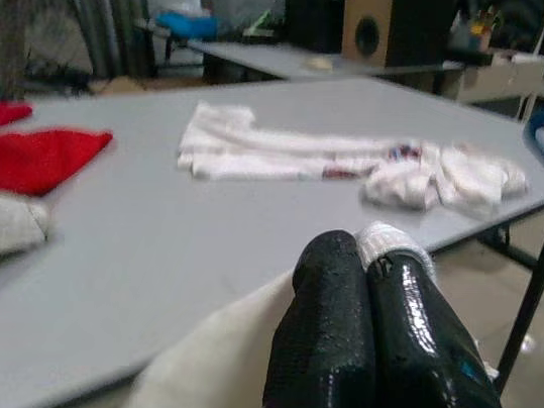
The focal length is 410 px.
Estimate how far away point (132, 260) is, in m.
0.341
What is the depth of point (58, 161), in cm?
46.5
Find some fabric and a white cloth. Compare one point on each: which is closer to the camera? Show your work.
Fabric: pixel (23, 215), depth ≈ 34.2 cm
White cloth: pixel (409, 172), depth ≈ 46.6 cm
Comparison: 34.2 < 46.6
Answer: fabric
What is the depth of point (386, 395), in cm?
6.1
